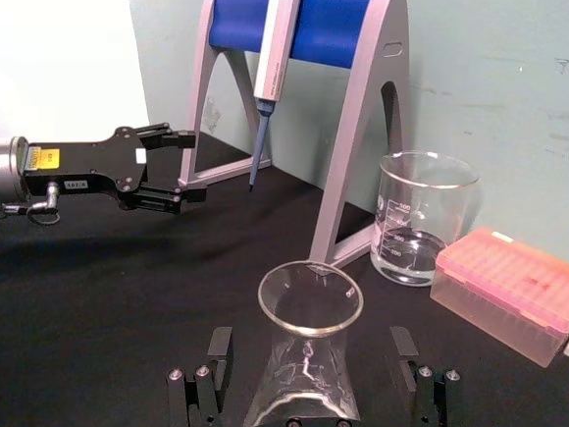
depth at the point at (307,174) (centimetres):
61.9
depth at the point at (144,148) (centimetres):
36.4
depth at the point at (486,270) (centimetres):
33.7
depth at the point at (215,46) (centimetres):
52.3
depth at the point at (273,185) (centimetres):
60.8
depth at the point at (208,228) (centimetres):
48.9
